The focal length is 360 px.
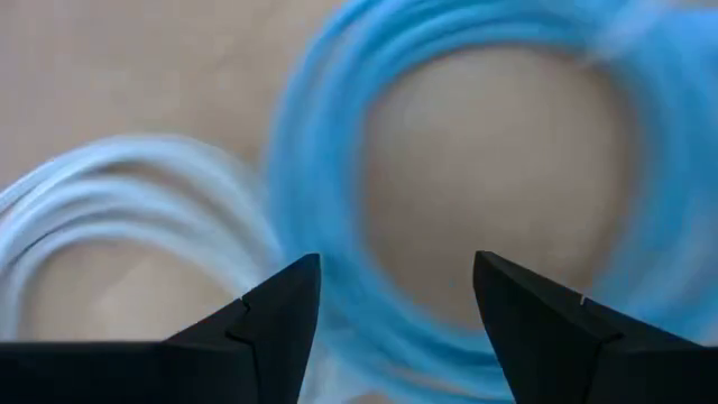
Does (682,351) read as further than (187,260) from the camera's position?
No

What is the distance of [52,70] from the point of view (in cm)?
13.6

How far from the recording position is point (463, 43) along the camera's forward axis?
0.124 m

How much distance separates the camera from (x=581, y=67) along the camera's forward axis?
12.4cm

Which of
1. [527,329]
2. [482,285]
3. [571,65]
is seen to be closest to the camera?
[527,329]

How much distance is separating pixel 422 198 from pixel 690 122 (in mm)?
90

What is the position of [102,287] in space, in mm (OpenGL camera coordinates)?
(-103, -33, -142)

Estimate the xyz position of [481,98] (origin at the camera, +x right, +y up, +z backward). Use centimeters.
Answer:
(4.3, 3.7, -12.7)

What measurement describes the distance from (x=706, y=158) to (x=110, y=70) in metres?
0.211

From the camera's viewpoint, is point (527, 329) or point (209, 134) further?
point (209, 134)

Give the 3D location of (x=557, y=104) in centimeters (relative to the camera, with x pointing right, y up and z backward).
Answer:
(6.8, 3.5, -12.5)

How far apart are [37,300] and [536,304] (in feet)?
0.602

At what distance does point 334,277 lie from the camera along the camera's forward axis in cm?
12.7

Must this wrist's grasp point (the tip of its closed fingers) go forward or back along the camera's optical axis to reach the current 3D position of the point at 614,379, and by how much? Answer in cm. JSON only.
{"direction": "back", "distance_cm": 5.5}

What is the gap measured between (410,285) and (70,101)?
0.483 ft

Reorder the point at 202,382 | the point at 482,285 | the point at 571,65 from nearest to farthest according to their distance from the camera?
the point at 202,382 → the point at 482,285 → the point at 571,65

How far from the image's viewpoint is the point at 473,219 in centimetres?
13.0

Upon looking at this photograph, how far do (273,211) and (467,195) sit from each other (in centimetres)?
7.0

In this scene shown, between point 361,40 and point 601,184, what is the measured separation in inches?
3.85

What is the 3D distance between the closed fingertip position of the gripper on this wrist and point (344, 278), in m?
0.026

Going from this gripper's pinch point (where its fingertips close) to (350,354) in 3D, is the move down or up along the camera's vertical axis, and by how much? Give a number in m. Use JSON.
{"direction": "down", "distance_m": 0.034}

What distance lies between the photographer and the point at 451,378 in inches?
4.93

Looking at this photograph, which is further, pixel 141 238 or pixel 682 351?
pixel 141 238

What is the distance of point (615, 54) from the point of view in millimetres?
118

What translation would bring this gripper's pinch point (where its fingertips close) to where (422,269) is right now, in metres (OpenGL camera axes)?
(0.012, -0.006, -0.024)

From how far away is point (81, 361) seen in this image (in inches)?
1.36

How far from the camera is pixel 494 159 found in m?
0.128
